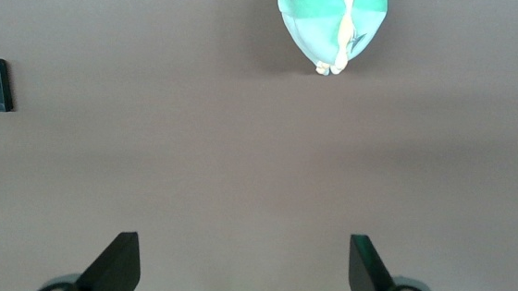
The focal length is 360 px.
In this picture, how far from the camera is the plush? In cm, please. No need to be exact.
36
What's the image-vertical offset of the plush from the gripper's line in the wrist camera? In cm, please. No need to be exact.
14 up
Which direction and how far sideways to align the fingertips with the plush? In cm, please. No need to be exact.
8 right
